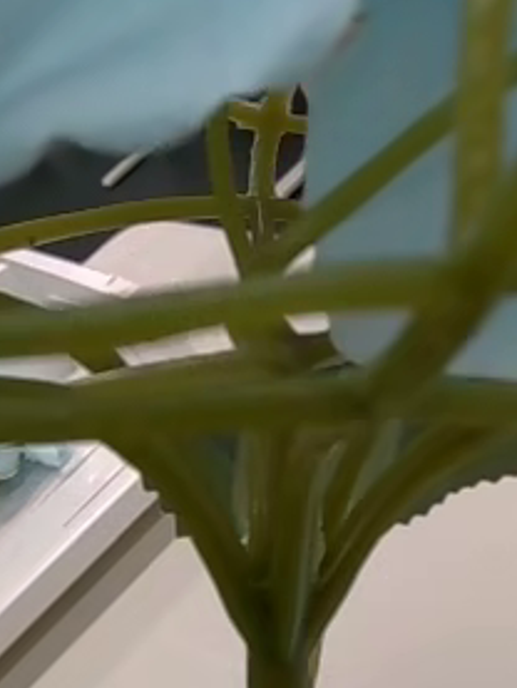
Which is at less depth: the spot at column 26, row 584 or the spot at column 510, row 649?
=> From the camera's viewpoint, the closer of the spot at column 26, row 584 and the spot at column 510, row 649 is the spot at column 510, row 649.
